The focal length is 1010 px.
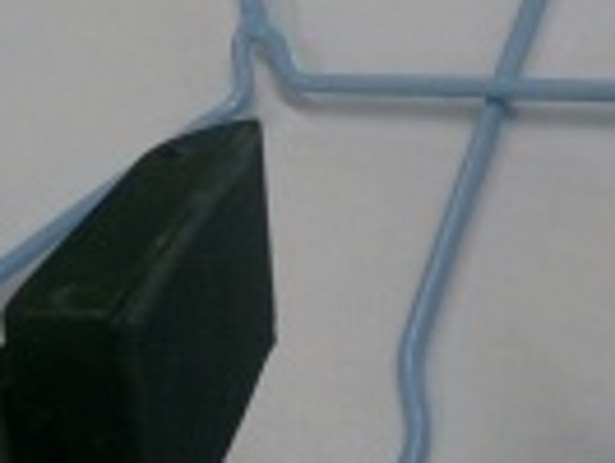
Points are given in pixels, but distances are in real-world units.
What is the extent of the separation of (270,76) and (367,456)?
92 mm

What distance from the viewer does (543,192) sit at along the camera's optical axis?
0.197 meters

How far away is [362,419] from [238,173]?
0.347 ft

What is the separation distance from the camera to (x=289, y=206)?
216mm

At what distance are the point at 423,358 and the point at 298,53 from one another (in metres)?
0.082

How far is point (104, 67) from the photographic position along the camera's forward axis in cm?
25.1

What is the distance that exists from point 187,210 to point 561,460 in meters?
0.111

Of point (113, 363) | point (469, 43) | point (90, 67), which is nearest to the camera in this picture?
point (113, 363)

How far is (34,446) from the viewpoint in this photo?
75 millimetres

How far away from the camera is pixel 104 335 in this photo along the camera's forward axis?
0.071 meters

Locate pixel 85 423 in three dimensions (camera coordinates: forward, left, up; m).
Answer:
(0.074, 0.015, -0.013)

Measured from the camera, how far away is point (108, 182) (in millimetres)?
234

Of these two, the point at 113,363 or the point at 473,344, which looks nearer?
the point at 113,363

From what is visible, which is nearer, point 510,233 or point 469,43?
point 510,233

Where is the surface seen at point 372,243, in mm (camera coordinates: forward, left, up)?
(206, -14, -2)

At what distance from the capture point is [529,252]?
0.193 metres

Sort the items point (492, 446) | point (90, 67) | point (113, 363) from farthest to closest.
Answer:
1. point (90, 67)
2. point (492, 446)
3. point (113, 363)

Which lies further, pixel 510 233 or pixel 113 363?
pixel 510 233

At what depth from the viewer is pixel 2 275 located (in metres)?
0.231

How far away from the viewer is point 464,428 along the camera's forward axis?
182 millimetres

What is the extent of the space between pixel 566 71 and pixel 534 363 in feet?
0.213

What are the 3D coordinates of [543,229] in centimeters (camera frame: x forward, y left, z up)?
(19.4, -4.6, 0.0)

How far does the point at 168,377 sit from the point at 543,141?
5.56 inches
